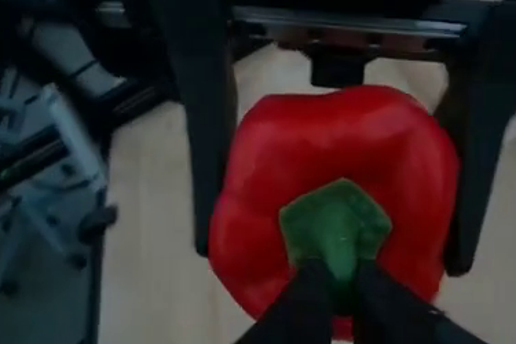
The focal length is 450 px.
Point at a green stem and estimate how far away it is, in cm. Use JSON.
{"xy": [335, 226], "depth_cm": 11.1}
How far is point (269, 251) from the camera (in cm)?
12.2
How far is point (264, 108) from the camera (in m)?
0.122
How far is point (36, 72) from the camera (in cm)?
57.2
